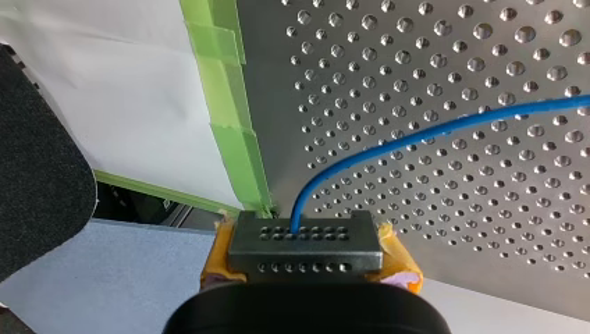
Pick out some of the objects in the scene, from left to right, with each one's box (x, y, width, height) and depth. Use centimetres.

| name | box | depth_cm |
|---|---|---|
| black fabric pad | [0, 46, 96, 235] | 48.8 |
| white paper sheet | [0, 0, 242, 209] | 37.2 |
| green tape | [95, 170, 144, 47] | 48.6 |
| green tape | [181, 0, 90, 216] | 28.4 |
| perforated metal panel | [238, 0, 352, 320] | 30.4 |

